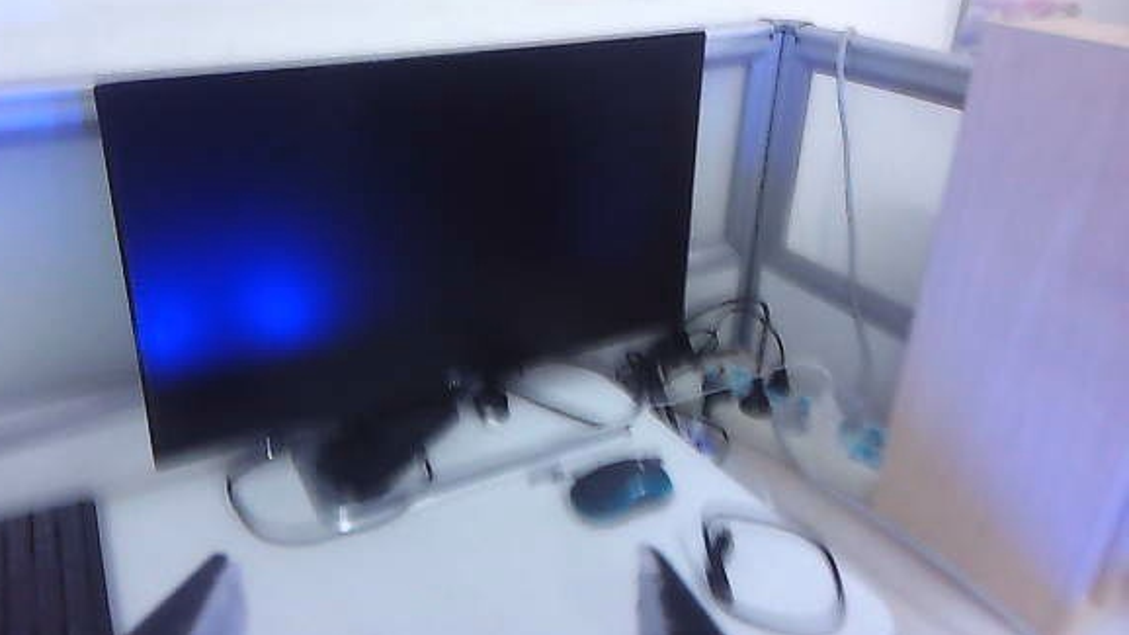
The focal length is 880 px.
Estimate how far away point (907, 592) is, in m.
0.808
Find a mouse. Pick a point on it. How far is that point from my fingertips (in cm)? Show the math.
Where the fingertips would meet: at (433, 566), depth ≈ 9.5 cm
Mouse: at (624, 485), depth ≈ 80.2 cm
Ahead = object depth - fingertip depth = 80.2 - 9.5 = 70.7 cm
Right of the fingertips ≈ 10.3 cm
Down from the fingertips ≈ 21.0 cm
Distance = sqrt(ahead^2 + right^2 + down^2) = sqrt(70.7^2 + 10.3^2 + 21.0^2) = 74.5 cm
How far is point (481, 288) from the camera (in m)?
0.819
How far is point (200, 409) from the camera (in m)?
0.738
